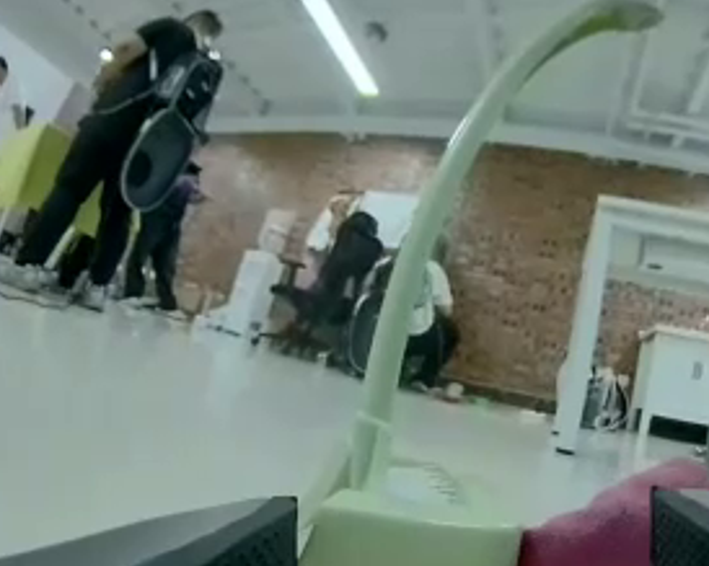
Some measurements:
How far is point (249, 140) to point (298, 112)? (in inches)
approx 29.7 inches
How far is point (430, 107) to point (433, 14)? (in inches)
approx 45.8 inches
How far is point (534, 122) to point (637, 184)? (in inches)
approx 47.7 inches
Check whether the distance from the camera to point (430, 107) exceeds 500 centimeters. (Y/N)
N
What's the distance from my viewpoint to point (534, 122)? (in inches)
It's about 136.0 inches away.
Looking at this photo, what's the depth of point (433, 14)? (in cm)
It's roughly 287.5 centimeters from the lens.
